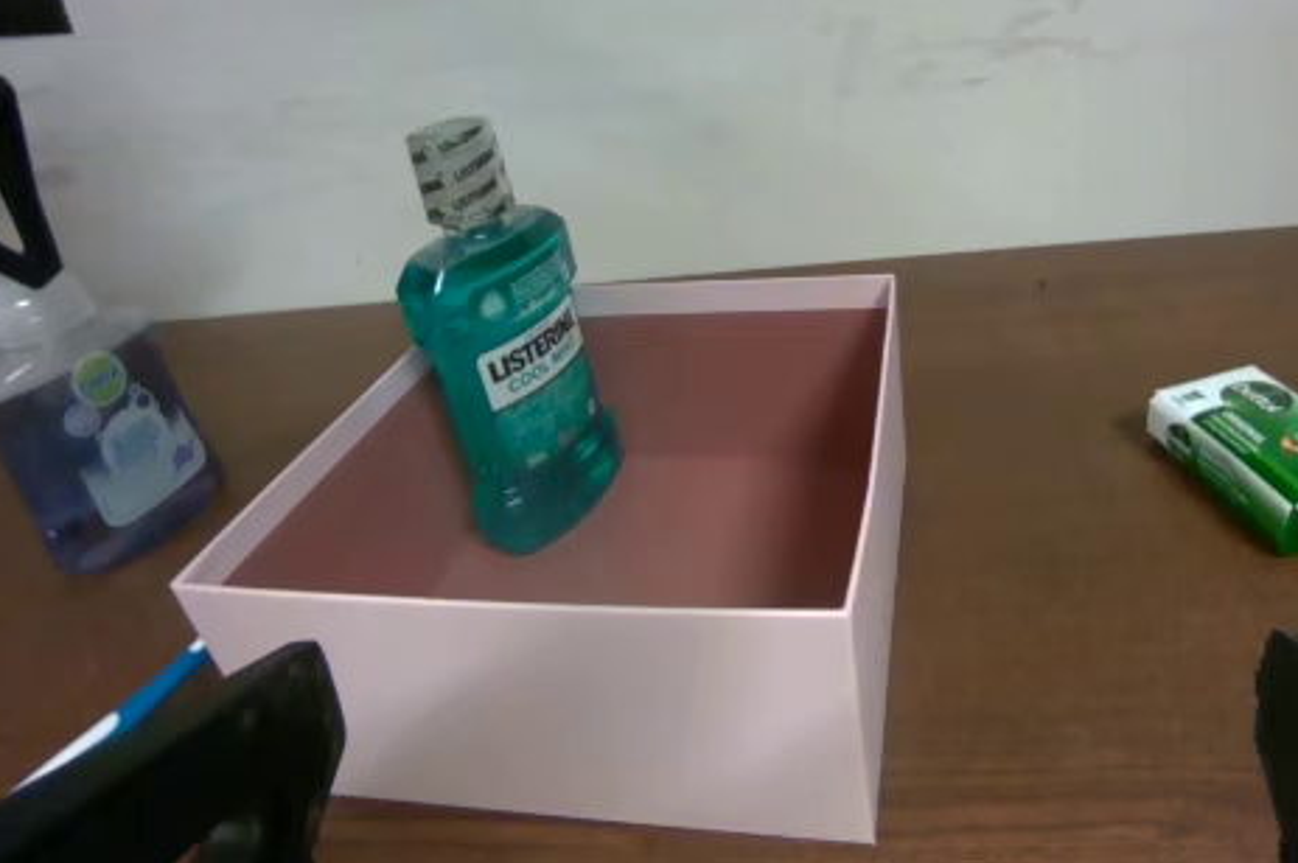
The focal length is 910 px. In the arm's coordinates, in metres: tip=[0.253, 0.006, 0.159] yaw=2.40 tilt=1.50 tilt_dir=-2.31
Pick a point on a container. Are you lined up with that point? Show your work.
Container: pixel (559, 685)
Going straight down, the gripper lands: below the picture
Gap right in the picture ≈ -0.069 m
Gap up in the picture ≈ 0.102 m
Picture right, in the arm's axes = (cos(yaw), sin(yaw)) = (cos(2.40), sin(2.40)) = (-0.737, 0.675)
Picture up, in the arm's axes = (-sin(yaw), cos(yaw)) = (-0.675, -0.737)
Move = gap right × picture right + gap up × picture up = -0.069 × (-0.737, 0.675) + 0.102 × (-0.675, -0.737) = (-0.018, -0.122) m
Target = tip + move = (0.253, 0.006) + (-0.018, -0.122) = (0.235, -0.116) m
Distance to move = √((-0.018)² + (-0.122)²) = 0.123 m
Lined up (within 0.02 m)? 0.123 ≥ 0.02, so no
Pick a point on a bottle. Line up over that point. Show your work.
Bottle: pixel (508, 376)
Going straight down, the gripper lands: below the picture
Gap right in the picture ≈ -0.115 m
Gap up in the picture ≈ 0.241 m
Picture right, in the arm's axes = (cos(yaw), sin(yaw)) = (cos(2.40), sin(2.40)) = (-0.737, 0.675)
Picture up, in the arm's axes = (-sin(yaw), cos(yaw)) = (-0.675, -0.737)
Move = gap right × picture right + gap up × picture up = -0.115 × (-0.737, 0.675) + 0.241 × (-0.675, -0.737) = (-0.078, -0.255) m
Target = tip + move = (0.253, 0.006) + (-0.078, -0.255) = (0.175, -0.249) m
Distance to move = √((-0.078)² + (-0.255)²) = 0.267 m
Lined up before the move (within 0.02 m)? 0.267 ≥ 0.02, so no
